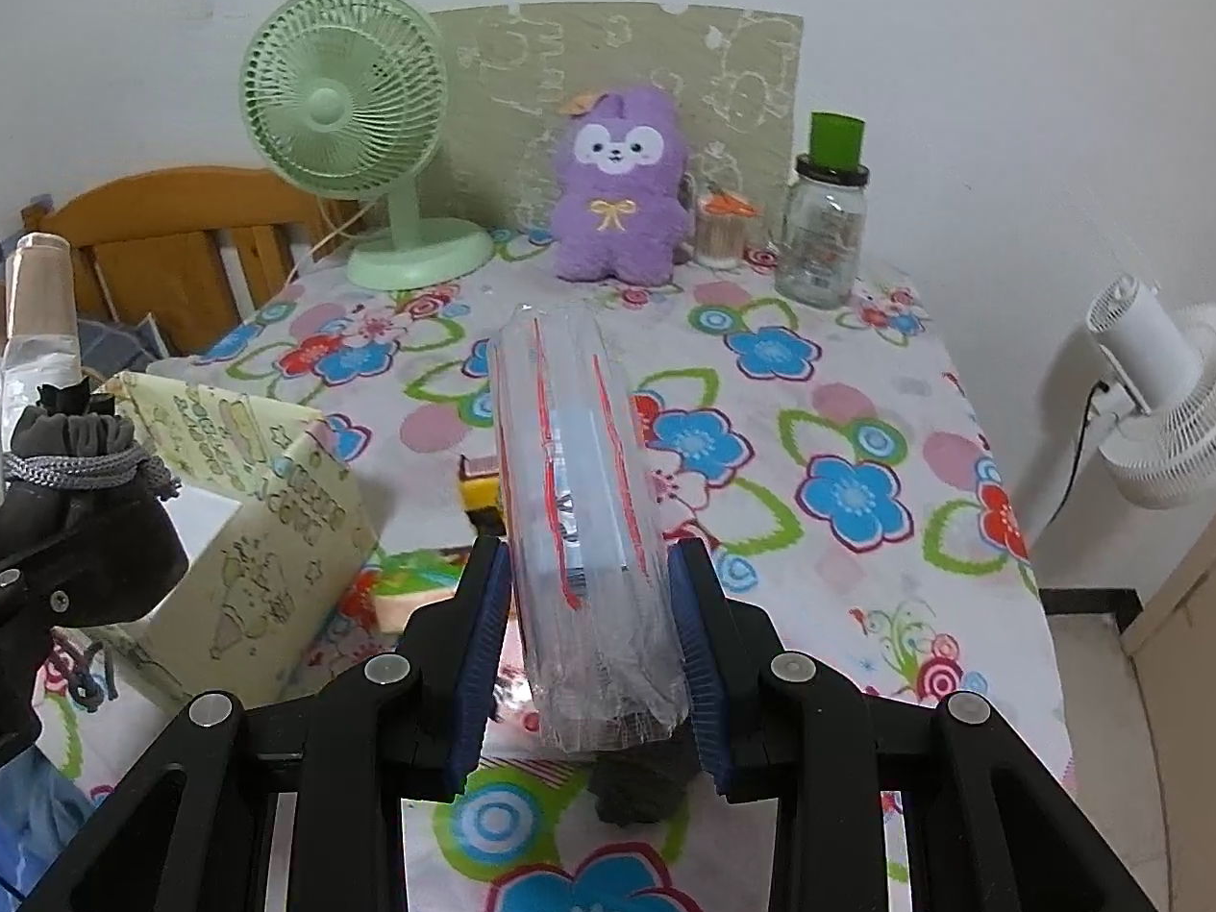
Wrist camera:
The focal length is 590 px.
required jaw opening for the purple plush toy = 11.8 centimetres
